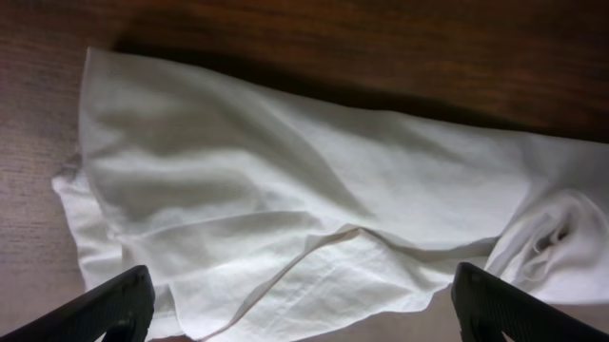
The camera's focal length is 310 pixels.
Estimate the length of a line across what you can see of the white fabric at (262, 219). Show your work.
Real span: about 26.1 cm
Edge pixels: (54, 180), (484, 262)
Span in the image = sqrt((484 - 54)^2 + (262 - 180)^2) = 438 px
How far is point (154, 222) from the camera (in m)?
0.145
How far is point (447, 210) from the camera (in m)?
0.181
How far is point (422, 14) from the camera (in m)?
0.143
